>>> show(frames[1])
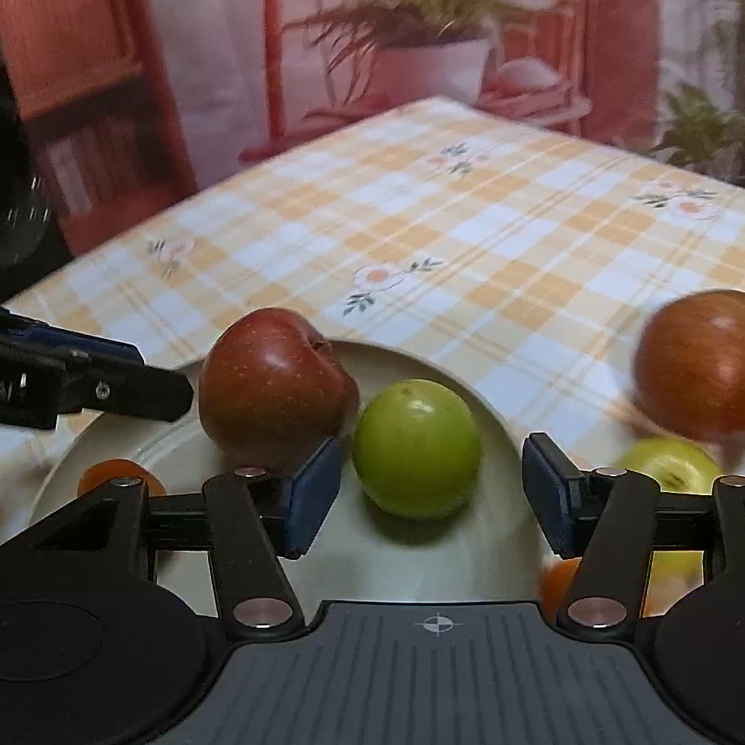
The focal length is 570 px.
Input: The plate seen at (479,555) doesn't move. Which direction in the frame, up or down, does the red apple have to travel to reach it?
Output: down
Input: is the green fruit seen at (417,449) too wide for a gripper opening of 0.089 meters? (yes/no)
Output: no
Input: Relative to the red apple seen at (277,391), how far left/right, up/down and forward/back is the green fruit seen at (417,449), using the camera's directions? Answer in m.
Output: right: 0.048 meters, down: 0.017 meters, back: 0.009 meters
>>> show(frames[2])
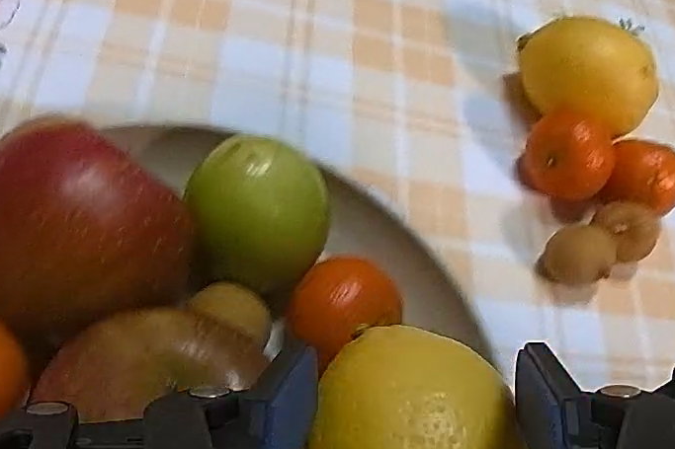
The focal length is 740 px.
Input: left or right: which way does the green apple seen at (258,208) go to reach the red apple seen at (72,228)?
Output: left
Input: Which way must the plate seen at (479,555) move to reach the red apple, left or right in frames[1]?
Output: left
